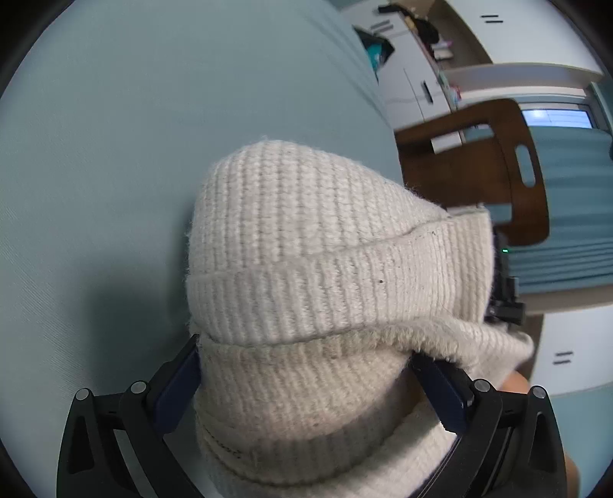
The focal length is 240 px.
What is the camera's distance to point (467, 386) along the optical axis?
0.062 m

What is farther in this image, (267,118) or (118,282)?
(267,118)

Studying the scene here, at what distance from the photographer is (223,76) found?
0.145 m

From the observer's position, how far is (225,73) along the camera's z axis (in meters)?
0.146

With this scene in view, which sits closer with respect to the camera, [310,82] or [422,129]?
[310,82]

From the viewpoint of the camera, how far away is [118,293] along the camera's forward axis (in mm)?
94

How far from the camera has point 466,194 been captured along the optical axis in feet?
1.744

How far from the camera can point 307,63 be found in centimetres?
25.6

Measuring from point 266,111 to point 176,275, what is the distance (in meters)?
0.168

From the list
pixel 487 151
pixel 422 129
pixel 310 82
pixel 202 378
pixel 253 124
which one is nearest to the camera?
pixel 202 378

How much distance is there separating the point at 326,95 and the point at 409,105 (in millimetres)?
1010

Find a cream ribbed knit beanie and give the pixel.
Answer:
[322,268]

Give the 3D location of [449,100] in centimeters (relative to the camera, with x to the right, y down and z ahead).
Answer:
(71.4, -84.0, 82.9)

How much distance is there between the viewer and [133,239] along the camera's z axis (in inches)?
3.98

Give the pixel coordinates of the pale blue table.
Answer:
[115,153]

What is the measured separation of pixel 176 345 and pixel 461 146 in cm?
74.3

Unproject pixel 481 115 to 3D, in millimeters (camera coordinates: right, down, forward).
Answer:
(478, -414, 424)

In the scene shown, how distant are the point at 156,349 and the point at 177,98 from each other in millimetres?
166

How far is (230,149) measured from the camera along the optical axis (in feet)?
0.509
